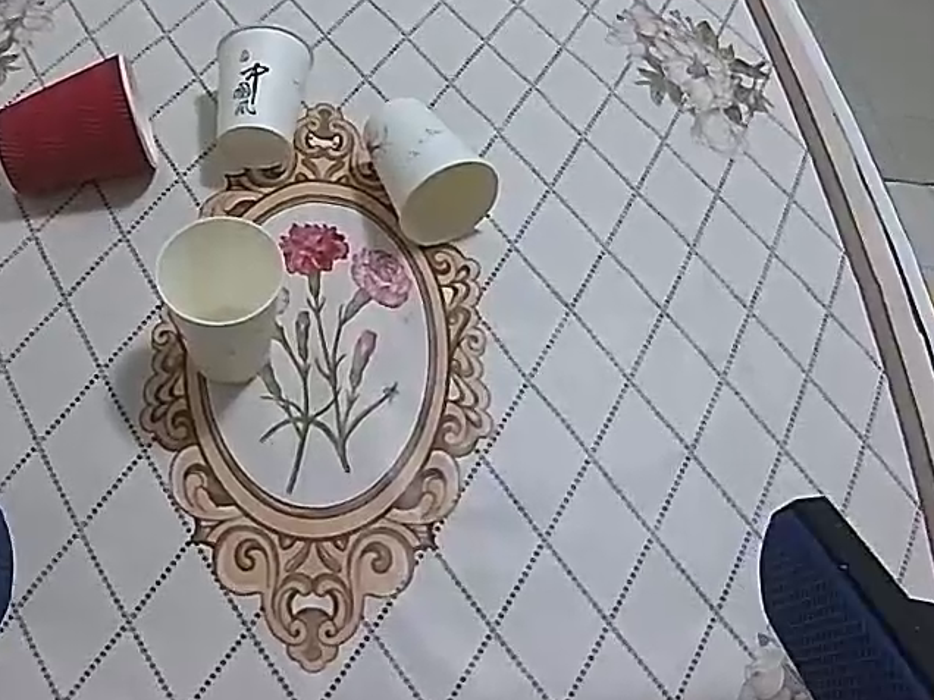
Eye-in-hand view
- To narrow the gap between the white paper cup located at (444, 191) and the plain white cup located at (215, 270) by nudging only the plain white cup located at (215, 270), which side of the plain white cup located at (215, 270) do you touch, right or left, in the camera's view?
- left
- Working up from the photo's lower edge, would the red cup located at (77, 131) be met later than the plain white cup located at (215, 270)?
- yes
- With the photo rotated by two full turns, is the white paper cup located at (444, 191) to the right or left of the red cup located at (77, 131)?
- right
